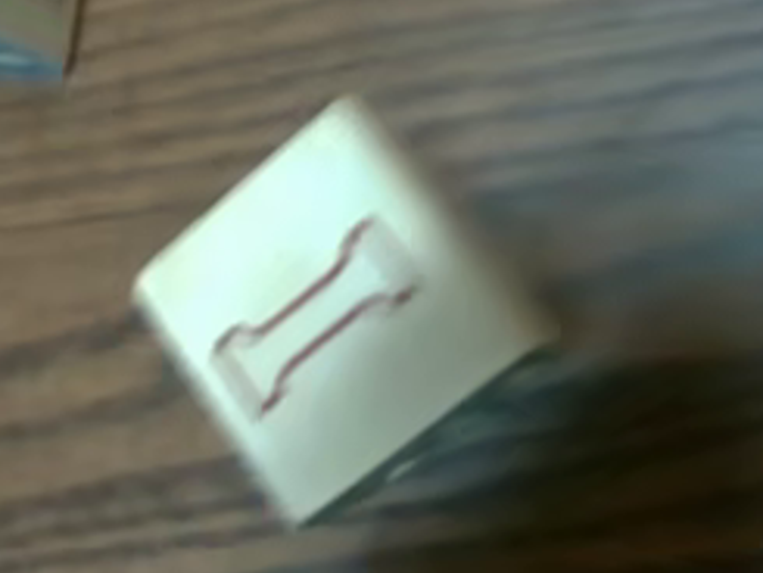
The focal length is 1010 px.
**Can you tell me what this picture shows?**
A blurry close-up of a pale block with the outline of a capital I on its face, lying on a wood-grain surface, with part of another object at the top left corner.

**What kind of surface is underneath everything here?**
It is a brown surface with a visible wood grain.

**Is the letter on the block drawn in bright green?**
No, the letter's outline is a dark reddish colour.

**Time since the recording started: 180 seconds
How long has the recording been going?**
180 seconds.

